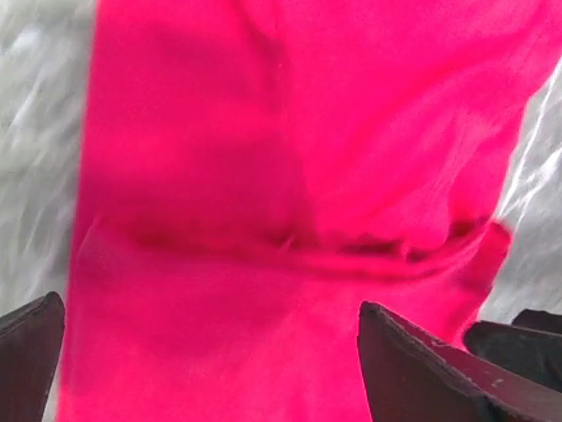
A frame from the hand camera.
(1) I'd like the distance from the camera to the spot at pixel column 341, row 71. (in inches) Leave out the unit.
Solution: 8.8
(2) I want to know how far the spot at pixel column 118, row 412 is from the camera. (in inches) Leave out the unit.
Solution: 8.1
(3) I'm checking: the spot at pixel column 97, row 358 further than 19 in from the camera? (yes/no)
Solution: no
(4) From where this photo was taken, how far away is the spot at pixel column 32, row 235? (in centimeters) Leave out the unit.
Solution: 18.3
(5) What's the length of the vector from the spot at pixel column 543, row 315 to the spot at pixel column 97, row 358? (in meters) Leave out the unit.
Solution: 0.222
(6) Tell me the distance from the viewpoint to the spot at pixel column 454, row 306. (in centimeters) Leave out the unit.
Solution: 29.2
